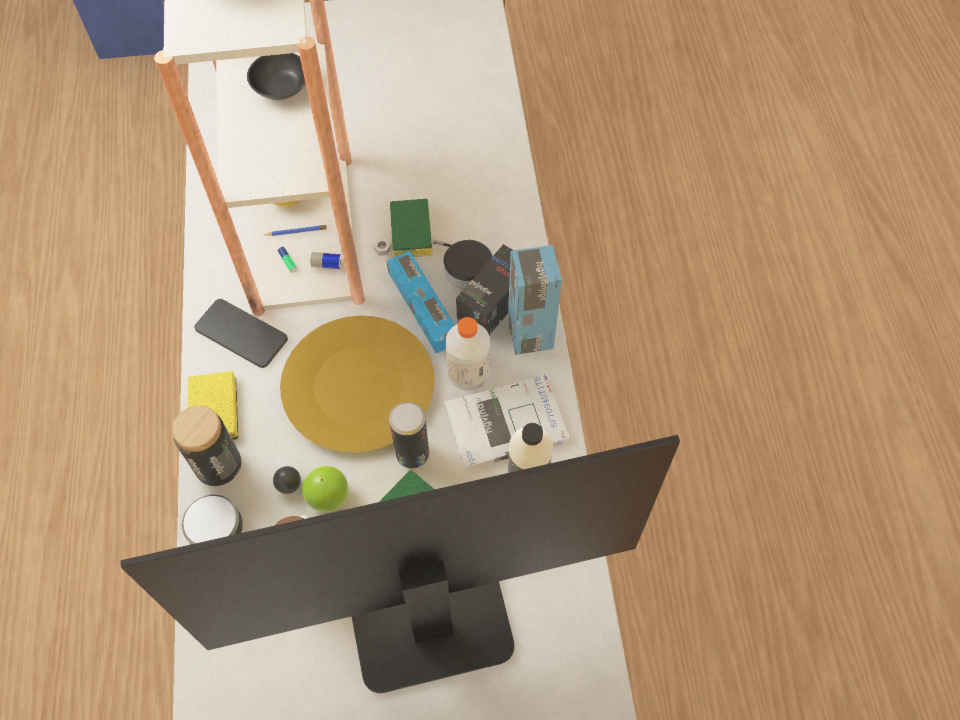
Input: Which is further off, the can at x=409, y=434 or point x=259, y=294?
(A) point x=259, y=294
(B) the can at x=409, y=434
Output: A
Input: Which is further off, the sponge at x=411, y=227 or the box at x=533, y=298?
(A) the sponge
(B) the box
Output: A
Input: Which is further off, the phone at x=241, y=333 or point x=423, y=13?
(A) point x=423, y=13
(B) the phone at x=241, y=333
Output: A
Input: Which is further off, point x=174, y=131 or point x=216, y=382?
(A) point x=174, y=131
(B) point x=216, y=382
Output: A
Input: Which is further off, point x=718, y=92 or point x=187, y=248?
(A) point x=187, y=248
(B) point x=718, y=92
Output: B
Input: What's the distance to point x=749, y=701 from the camera position?
(A) 3.6 m
(B) 2.0 m
Output: B
Input: Any idea how far the phone at x=241, y=333 is from the sponge at x=411, y=227?
(A) 0.3 m
(B) 0.1 m
(C) 0.2 m
Output: A
